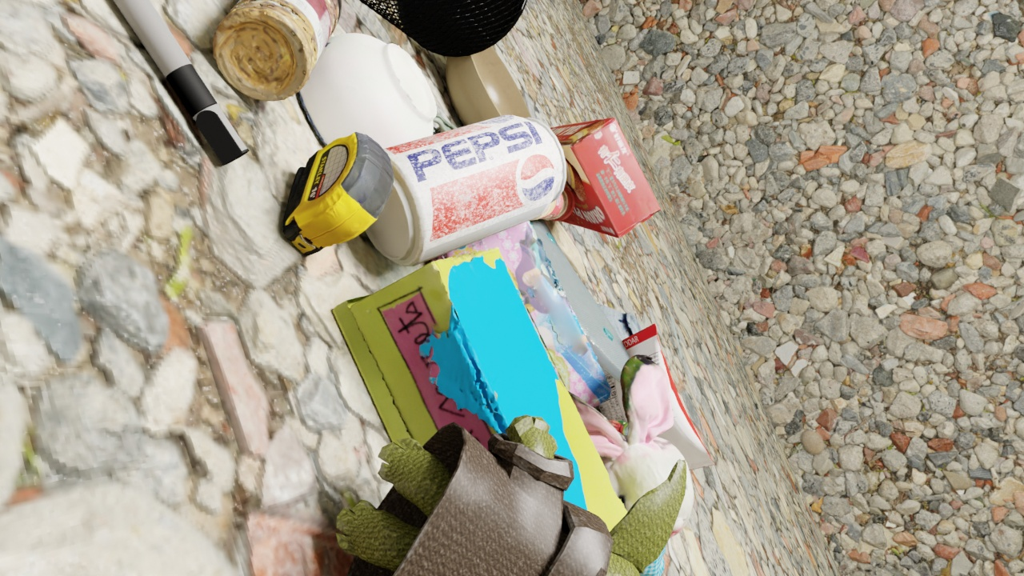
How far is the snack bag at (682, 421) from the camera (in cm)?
75.5
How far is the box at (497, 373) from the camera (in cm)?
46.3
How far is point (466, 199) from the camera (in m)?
0.471
